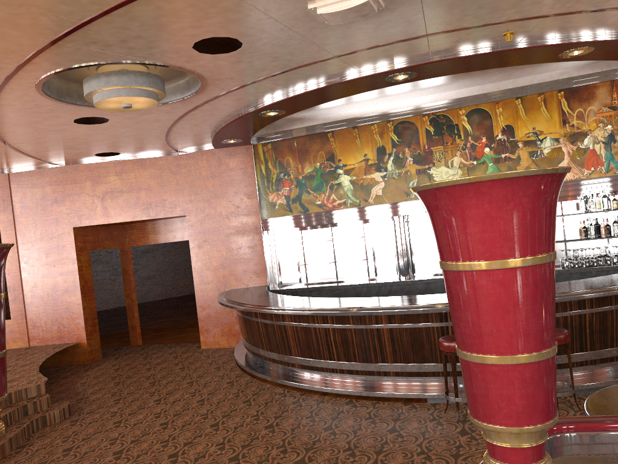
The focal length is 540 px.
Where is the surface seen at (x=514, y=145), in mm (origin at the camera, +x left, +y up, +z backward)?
(-3071, 1405, -7996)

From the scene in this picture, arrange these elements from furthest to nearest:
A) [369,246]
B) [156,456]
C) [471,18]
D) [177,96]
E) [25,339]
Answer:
[25,339] → [369,246] → [177,96] → [156,456] → [471,18]

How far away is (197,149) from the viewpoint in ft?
31.4

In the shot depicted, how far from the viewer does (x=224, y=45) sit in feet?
17.7

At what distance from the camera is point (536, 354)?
1.25 meters

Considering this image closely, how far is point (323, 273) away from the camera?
9.40 metres

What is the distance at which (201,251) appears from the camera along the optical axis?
31.8 ft

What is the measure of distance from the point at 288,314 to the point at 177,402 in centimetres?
176

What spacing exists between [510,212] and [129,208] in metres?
9.21

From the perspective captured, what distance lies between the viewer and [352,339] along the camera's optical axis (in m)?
6.07

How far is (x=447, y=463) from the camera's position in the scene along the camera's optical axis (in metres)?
4.21

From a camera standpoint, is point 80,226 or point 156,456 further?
point 80,226

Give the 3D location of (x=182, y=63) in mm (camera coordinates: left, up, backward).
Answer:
(1171, 1631, -4957)

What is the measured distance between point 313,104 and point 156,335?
746 centimetres

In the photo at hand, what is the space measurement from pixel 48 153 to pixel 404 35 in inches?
245

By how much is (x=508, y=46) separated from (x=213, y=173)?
18.2 ft

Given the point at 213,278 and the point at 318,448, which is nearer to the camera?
the point at 318,448

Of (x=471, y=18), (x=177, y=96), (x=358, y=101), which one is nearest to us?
(x=471, y=18)

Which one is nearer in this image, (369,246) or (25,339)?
(369,246)

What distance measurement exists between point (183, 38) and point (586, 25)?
3.83 meters

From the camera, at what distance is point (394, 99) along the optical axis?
8376 mm

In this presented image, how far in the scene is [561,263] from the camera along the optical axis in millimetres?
7914

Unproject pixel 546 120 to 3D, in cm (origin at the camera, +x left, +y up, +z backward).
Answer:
(-347, 174, -782)
